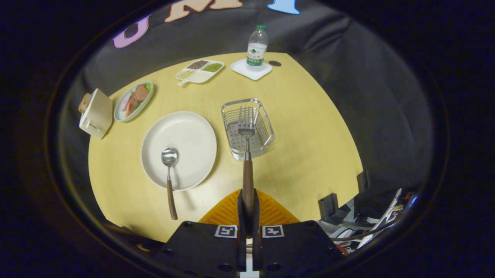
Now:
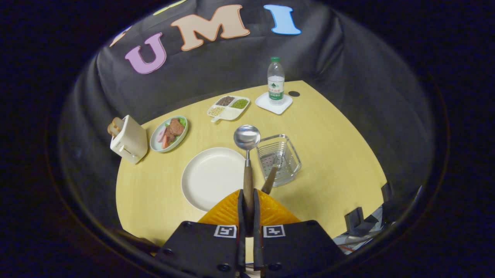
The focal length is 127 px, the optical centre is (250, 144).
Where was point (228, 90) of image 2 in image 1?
[203, 55]
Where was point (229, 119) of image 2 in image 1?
[198, 82]
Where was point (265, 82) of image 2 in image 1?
[245, 49]
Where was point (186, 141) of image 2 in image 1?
[149, 107]
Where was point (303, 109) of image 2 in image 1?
[283, 78]
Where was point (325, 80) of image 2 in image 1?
[311, 58]
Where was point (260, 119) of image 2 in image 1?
[232, 83]
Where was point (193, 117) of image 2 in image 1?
[160, 81]
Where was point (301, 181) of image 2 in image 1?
[272, 155]
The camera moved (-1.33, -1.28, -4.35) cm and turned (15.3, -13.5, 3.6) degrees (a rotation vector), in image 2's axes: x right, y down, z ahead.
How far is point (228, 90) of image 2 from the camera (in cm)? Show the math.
Same point in image 1: (203, 55)
Lens distortion: too large to triangulate
Depth by eye ≈ 71.0 cm
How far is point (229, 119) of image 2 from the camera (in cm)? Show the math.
Same point in image 1: (198, 82)
Lens distortion: too large to triangulate
Depth by eye ≈ 47.6 cm
